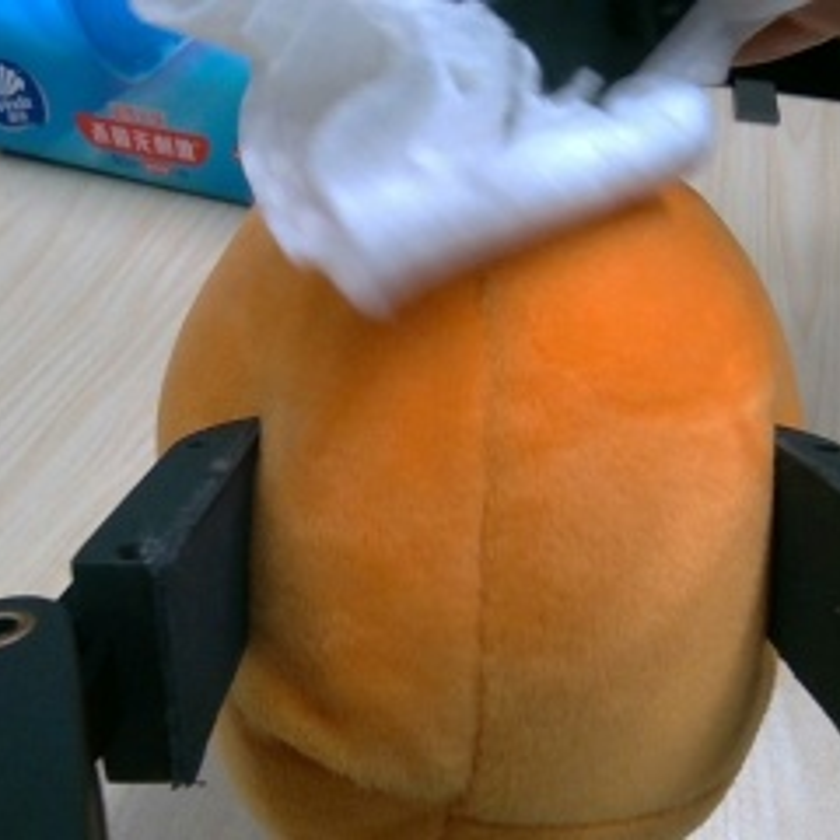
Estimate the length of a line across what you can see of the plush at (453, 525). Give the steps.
True size ≈ 5.4 cm
Endpoints: (254, 541), (767, 502)
Size in the image = √((767 − 254)² + (541 − 502)²) = 514 px
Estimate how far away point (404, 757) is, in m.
0.072
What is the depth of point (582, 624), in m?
0.069
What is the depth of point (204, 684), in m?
0.073
